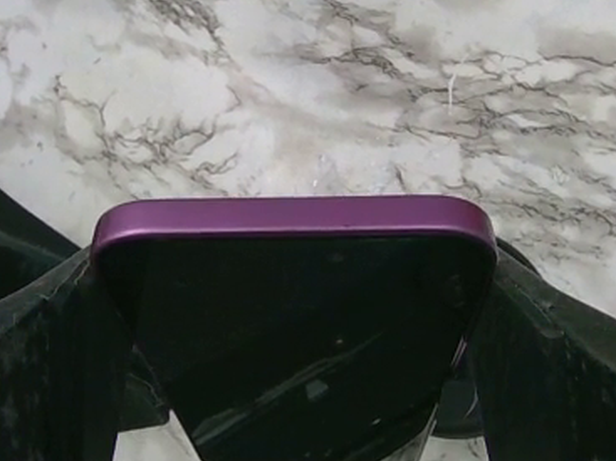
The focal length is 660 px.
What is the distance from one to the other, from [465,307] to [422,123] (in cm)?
28.0

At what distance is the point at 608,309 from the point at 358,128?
0.574 ft

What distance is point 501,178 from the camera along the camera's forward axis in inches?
14.61

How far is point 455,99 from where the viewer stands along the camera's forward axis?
0.387m

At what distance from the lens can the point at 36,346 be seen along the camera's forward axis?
96 millimetres

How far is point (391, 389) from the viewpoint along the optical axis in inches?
5.98

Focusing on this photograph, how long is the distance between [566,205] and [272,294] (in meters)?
0.279

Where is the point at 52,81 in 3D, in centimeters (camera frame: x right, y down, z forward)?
(-19.4, -11.4, 49.5)

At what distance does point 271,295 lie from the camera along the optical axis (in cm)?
12.3

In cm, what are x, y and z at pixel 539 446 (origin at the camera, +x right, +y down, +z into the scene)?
(3.4, 3.1, 9.7)

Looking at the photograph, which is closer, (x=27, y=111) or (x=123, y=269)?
(x=123, y=269)

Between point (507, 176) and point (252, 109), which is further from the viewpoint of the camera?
point (252, 109)

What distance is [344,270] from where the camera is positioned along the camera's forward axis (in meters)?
0.116

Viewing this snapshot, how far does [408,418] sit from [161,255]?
0.082m

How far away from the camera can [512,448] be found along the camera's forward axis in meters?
0.112

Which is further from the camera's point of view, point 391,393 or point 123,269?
point 391,393

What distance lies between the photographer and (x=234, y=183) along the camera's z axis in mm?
428

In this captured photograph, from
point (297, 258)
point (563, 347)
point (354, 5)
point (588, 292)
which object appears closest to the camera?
point (563, 347)

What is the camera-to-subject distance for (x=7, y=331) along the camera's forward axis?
9.3 cm

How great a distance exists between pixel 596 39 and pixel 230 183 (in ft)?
0.784

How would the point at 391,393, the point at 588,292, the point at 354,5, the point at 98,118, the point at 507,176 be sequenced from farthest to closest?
the point at 98,118 > the point at 354,5 > the point at 507,176 > the point at 588,292 > the point at 391,393

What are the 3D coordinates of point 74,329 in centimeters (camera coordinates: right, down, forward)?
(-3.8, 1.6, 10.9)

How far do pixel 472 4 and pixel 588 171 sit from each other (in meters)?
0.126
